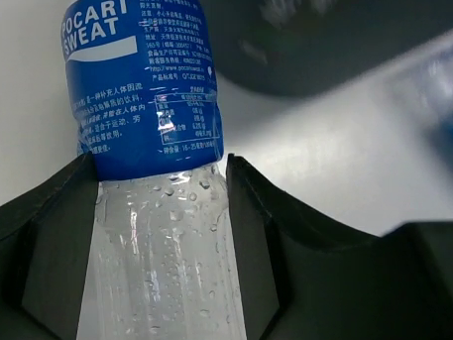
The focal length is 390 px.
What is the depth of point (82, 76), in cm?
14.7
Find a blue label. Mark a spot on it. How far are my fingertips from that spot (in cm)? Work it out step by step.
Where the fingertips would meet: at (162, 164), depth ~ 14.9 cm
Blue label: at (135, 45), depth ~ 14.0 cm
Ahead = object depth - fingertip depth = 14.0 - 14.9 = -0.9 cm
Right of the fingertips ~ -0.9 cm
Down from the fingertips ~ -4.4 cm
Total distance = sqrt(ahead**2 + right**2 + down**2) = sqrt((-0.9)**2 + (-0.9)**2 + (-4.4)**2) = 4.6 cm
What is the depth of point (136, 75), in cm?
14.0
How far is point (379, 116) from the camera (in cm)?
26.9
